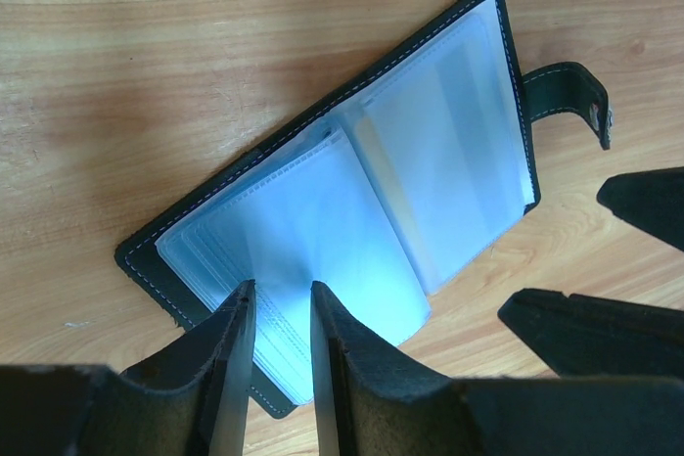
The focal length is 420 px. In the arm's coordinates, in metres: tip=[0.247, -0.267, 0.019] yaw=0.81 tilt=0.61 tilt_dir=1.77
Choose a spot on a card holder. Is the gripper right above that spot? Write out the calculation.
Card holder: pixel (559, 88)
Spot straight below the gripper: (279, 286)
Error right in the picture ≈ 0.114 m
Error up in the picture ≈ 0.066 m
Picture right, in the arm's axes = (cos(yaw), sin(yaw)) = (cos(0.81), sin(0.81)) = (0.689, 0.724)
Picture up, in the arm's axes = (-sin(yaw), cos(yaw)) = (-0.724, 0.689)
Move = error right * picture right + error up * picture up = 0.114 * (0.689, 0.724) + 0.066 * (-0.724, 0.689) = (0.031, 0.128) m
New position = tip + move = (0.247, -0.267) + (0.031, 0.128) = (0.278, -0.139) m
Distance to move = sqrt(0.031^2 + 0.128^2) = 0.132 m
Lined up (within 0.02 m)? 0.132 >= 0.02, so no
